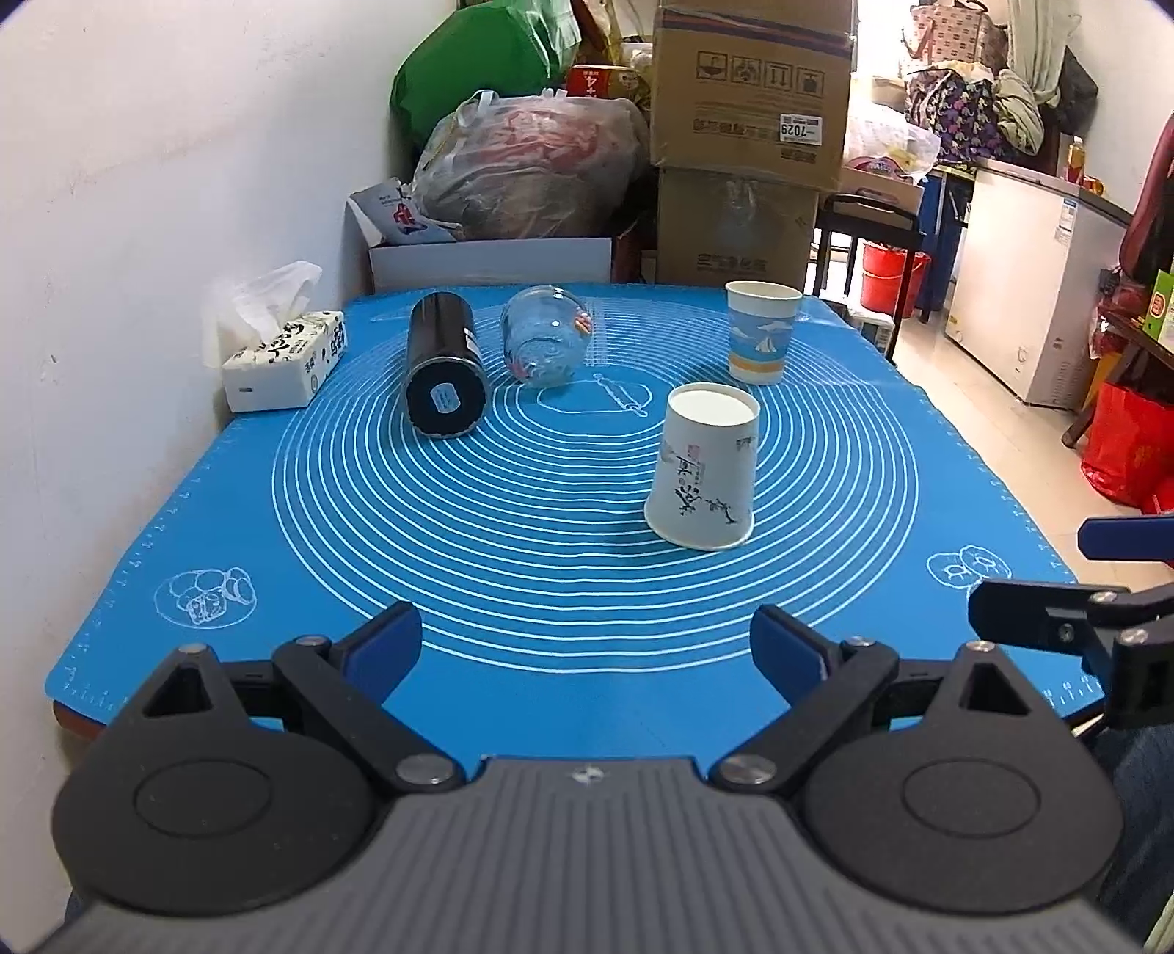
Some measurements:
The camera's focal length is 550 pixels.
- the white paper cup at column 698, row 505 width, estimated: 2 inches.
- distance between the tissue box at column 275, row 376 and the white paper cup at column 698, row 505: 15 inches.
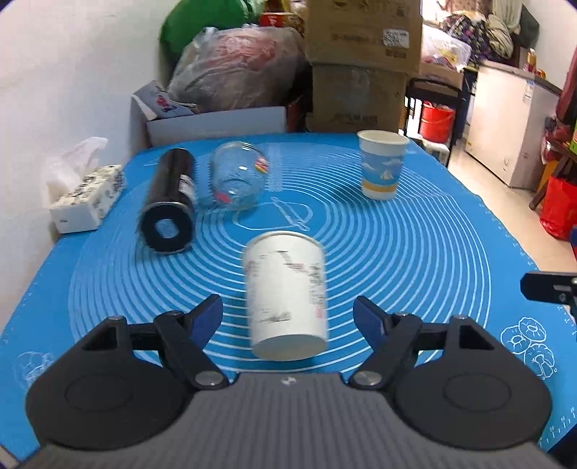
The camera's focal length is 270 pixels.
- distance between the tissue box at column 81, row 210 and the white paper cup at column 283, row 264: 13 inches.
